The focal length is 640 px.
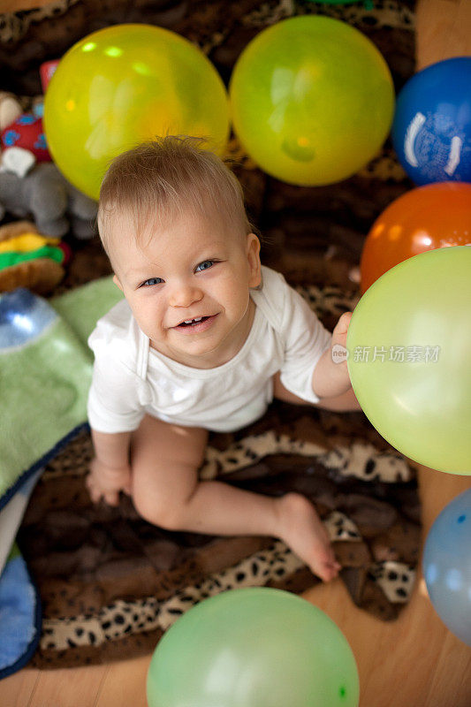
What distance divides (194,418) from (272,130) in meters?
0.58

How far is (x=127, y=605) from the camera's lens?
1166 millimetres

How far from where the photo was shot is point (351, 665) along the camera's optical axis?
3.01 feet

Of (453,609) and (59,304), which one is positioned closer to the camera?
(453,609)

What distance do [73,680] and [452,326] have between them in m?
0.91

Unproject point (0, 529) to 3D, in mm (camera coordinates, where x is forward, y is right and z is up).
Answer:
(1189, -436, -327)

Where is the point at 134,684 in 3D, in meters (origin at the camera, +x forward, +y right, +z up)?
(1.12, -0.18, -0.58)

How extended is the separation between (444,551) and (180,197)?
66cm

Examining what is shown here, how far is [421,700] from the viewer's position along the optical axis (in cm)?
109

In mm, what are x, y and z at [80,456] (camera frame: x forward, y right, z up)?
(1309, -315, -210)

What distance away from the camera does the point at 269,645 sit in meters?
0.85

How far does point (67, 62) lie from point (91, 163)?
0.71 ft

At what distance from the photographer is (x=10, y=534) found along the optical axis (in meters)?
1.19

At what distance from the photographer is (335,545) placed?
3.96 ft

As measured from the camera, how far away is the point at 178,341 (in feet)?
2.92

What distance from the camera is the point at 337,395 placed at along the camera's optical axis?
1.14 meters

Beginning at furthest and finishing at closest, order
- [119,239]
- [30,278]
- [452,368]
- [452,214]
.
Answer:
[30,278] > [452,214] > [119,239] > [452,368]

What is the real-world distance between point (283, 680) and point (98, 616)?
458 millimetres

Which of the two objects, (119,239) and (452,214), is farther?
(452,214)

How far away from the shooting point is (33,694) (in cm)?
111

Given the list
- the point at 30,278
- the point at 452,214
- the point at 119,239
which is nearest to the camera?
the point at 119,239

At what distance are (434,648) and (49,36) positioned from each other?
1592 mm

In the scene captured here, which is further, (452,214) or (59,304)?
(59,304)
